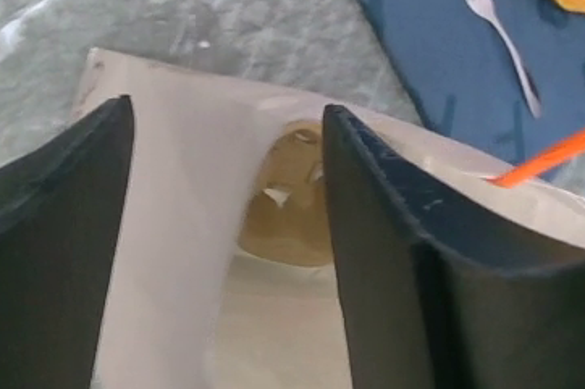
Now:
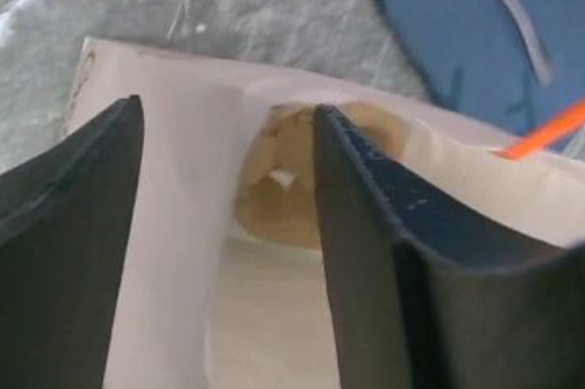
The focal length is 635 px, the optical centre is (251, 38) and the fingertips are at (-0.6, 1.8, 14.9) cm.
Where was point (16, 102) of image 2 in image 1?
[22, 108]
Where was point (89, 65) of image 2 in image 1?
[97, 75]
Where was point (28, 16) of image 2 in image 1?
[38, 24]
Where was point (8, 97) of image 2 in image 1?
[14, 102]
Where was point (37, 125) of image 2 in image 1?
[40, 131]
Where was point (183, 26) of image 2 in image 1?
[187, 42]
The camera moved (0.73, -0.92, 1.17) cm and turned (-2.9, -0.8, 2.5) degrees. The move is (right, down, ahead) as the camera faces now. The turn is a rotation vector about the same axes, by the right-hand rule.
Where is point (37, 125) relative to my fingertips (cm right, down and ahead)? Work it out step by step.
Match in image 1: (40, 131)
Lens distortion: small
Without the rotation = (40, 131) rotated by (2.9, 0.8, -2.5) degrees = (55, 107)
Disparity in x = 55 - 37 = 18 px
Pixels from centre = 55 - 251 = -196 px
Depth = (focal length · move right - pixels from centre · move ahead) / disparity = (635 · 0.73 - (-196) · 1.17) / 18 = (463.55 - (-229.32)) / 18 = 692.87 / 18 = 38.5 cm
Right of the camera = (x - centre x) · depth / focal length = (37 - 251) · 38.5 / 635 = -13.0 cm
Down from the camera = (y - centre y) · depth / focal length = (125 - 38) · 38.5 / 635 = 5.3 cm
From the fingertips = (right, down, depth) - fingertips = (-13.0, 5.3, 38.5) - (-0.6, 1.8, 14.9) = (-12.4, 3.5, 23.6) cm
Between the fingers? no
